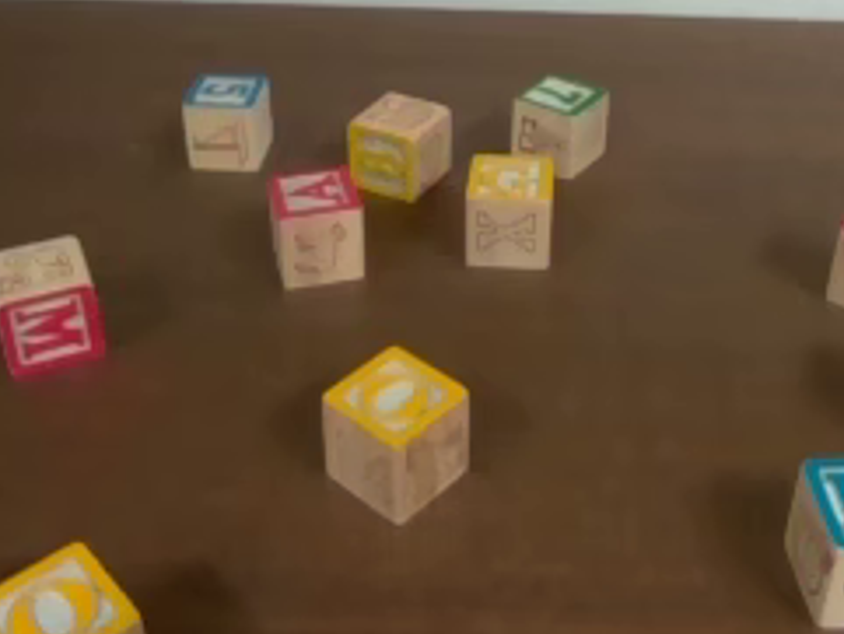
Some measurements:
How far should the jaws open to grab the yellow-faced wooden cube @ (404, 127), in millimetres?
43 millimetres
